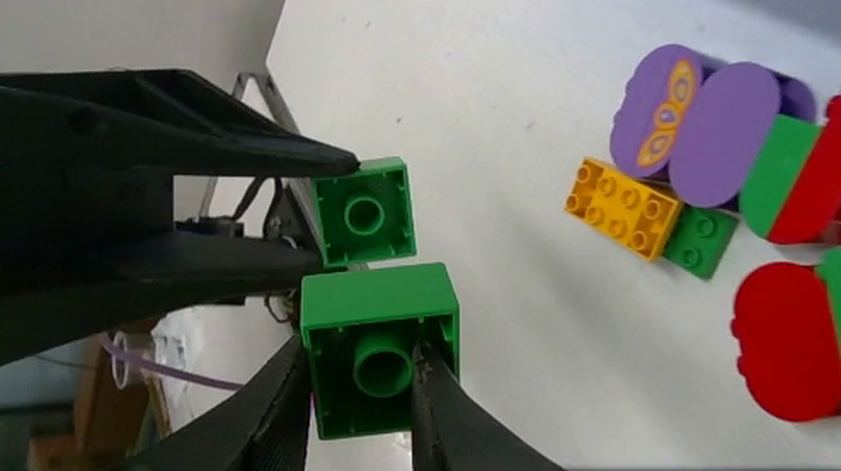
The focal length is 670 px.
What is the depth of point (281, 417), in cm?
10.1
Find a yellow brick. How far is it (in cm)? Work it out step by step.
Pixel: (632, 213)
Opposite edges: (608, 234), (635, 181)
Apparent span = sqrt((635 - 608)^2 + (234 - 181)^2) = 59 px
Physical span: about 2.9 cm
Depth = focal length * physical span / apparent span = 670 * 2.9 / 59 = 32.9 cm
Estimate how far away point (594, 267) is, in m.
0.381
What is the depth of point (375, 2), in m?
0.602
